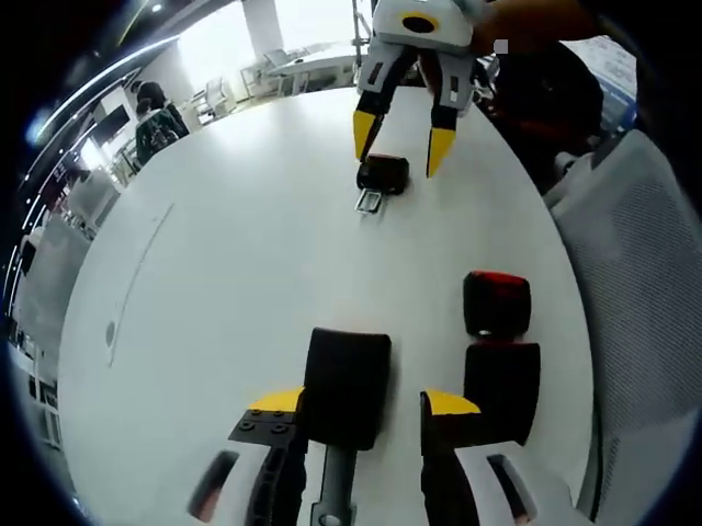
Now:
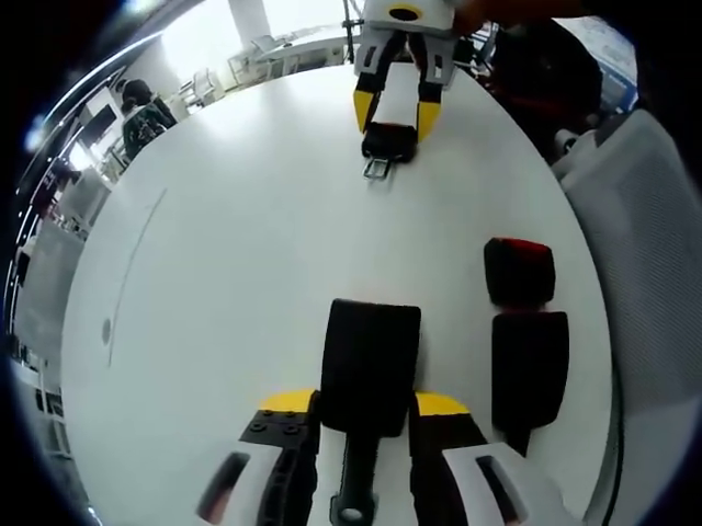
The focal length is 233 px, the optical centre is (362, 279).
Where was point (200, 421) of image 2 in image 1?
[193, 421]
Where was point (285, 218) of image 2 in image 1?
[283, 243]
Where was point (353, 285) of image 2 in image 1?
[339, 311]
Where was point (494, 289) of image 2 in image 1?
[469, 321]
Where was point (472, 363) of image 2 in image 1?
[444, 388]
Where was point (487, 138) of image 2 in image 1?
[482, 168]
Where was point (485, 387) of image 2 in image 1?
hidden
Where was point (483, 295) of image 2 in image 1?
[459, 326]
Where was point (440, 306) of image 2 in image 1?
[416, 335]
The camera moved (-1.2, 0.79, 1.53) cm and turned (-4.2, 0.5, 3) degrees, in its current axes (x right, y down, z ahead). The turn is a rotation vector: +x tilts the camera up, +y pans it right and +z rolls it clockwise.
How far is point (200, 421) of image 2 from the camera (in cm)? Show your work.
Match in image 1: (193, 421)
Lens distortion: too large to triangulate
Depth by eye ≈ 12.8 cm
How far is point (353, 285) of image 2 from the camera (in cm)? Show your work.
Match in image 1: (339, 311)
Lens distortion: small
Corrected for the turn = (339, 311) rotated by (4.2, -0.5, -3) degrees = (338, 295)
Shift in x = 338 − 353 = -15 px
Pixels from centre = 338 − 362 = -24 px
Depth = (focal length × move right − pixels from centre × move ahead) / shift = (233 × (-1.2) − (-24) × 1.53) / (-15) = (-279.6 − (-36.72)) / (-15) = -242.88 / (-15) = 16.2 cm
